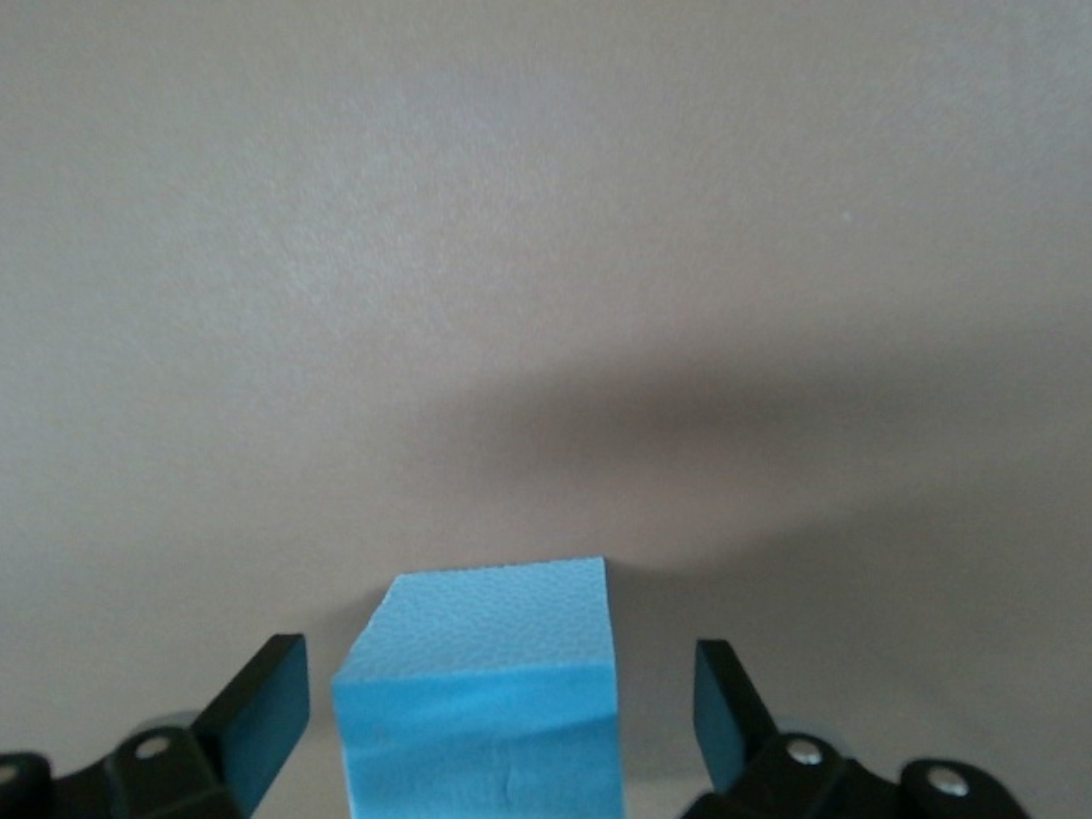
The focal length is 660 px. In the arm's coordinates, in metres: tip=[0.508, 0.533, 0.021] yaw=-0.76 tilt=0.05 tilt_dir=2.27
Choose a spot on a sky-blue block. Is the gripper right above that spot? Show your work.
Sky-blue block: at (475, 690)
Going straight down, the gripper lands at: (506, 652)
Offset right in the picture ≈ -0.001 m
Offset up in the picture ≈ 0.010 m (measured in the arm's xy plane; from this camera angle, the point appears below the landing spot)
Picture right, in the arm's axes = (cos(yaw), sin(yaw)) = (cos(-0.76), sin(-0.76)) = (0.725, -0.689)
Picture up, in the arm's axes = (-sin(yaw), cos(yaw)) = (0.689, 0.725)
Move = offset right * picture right + offset up * picture up = -0.001 * (0.725, -0.689) + 0.010 * (0.689, 0.725) = (0.006, 0.008) m
Goal = tip + move = (0.508, 0.533) + (0.006, 0.008) = (0.514, 0.541) m
Distance to move = sqrt(0.006^2 + 0.008^2) = 0.010 m
Lined up (within 0.02 m)? 0.010 < 0.02, so yes
